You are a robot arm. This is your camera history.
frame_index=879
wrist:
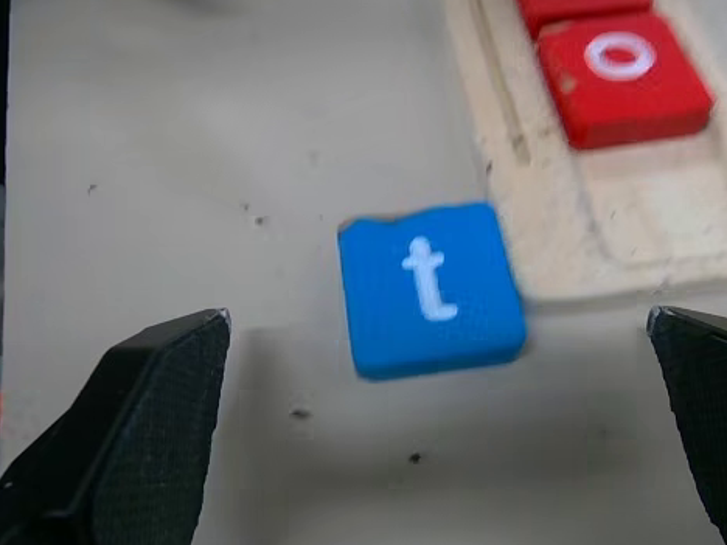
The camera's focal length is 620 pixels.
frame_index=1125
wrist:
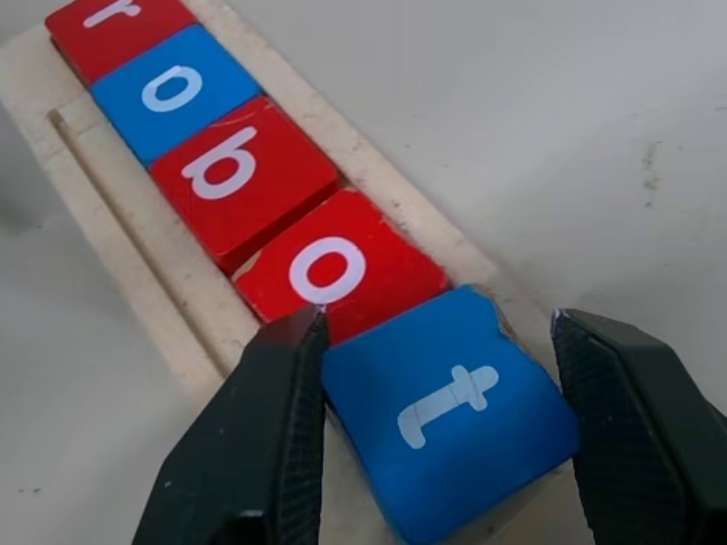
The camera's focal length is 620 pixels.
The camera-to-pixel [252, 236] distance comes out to 0.122 meters.
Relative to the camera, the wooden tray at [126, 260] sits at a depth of 0.132 meters.
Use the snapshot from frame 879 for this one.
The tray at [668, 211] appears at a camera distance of 0.122 meters.
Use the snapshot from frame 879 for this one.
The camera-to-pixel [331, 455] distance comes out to 0.105 meters.
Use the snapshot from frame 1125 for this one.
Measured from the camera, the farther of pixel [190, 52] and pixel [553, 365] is pixel [190, 52].
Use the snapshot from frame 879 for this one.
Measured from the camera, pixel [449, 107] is 0.141 meters away.
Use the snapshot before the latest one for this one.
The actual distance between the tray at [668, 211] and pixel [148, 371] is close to 0.103 meters.
